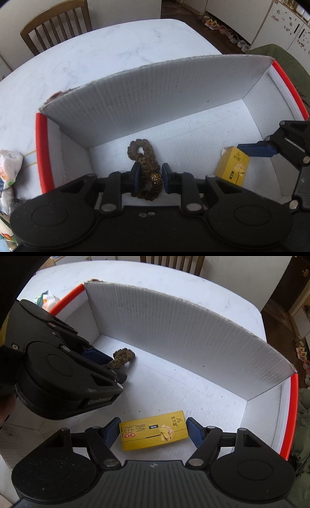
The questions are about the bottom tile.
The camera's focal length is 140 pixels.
Taking depth into account, what's the distance between the yellow carton near column 154, row 429 and the point at column 152, row 386, in millimetres? Return JSON.
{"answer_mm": 81}

How much extra distance from the camera does the point at column 152, row 386 have compared with the point at column 128, row 426, in millimetres? Return JSON.
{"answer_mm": 71}

camera to the yellow carton near column 154, row 429 distance pls
Report lengths in millimetres. Return JSON.
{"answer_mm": 129}

Depth ordering question: the point at column 150, row 406 in front of the point at column 235, row 335 relative to the camera? Return JSON.
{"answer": false}

Distance of the point at column 195, row 431 from the lens, in millimetres? Return JSON.
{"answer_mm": 112}

